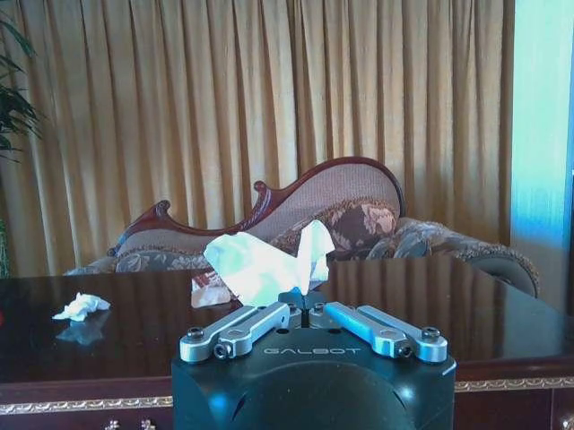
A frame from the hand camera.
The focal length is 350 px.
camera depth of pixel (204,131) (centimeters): 249.0
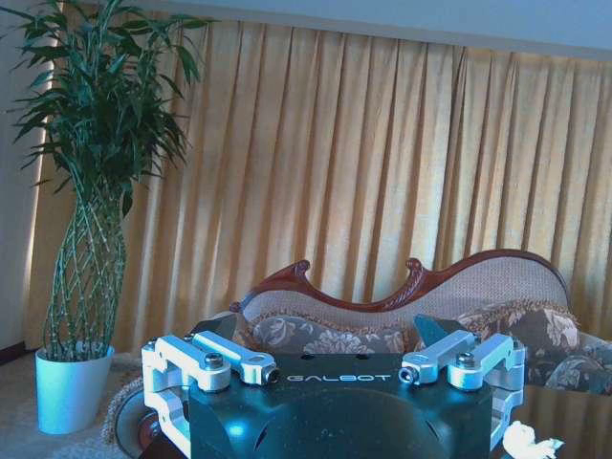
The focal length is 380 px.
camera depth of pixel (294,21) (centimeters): 238.4
